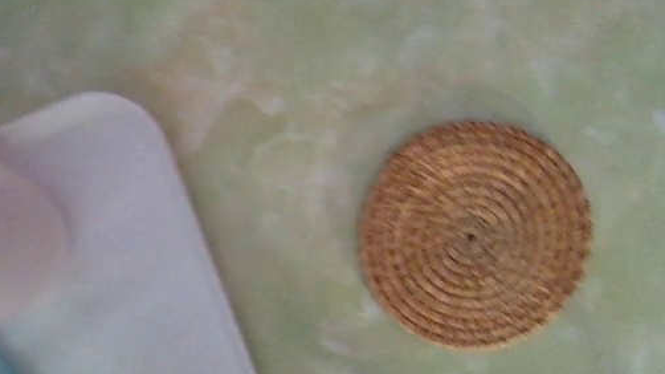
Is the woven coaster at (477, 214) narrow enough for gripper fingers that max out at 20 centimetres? yes
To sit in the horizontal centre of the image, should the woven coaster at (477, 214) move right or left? left
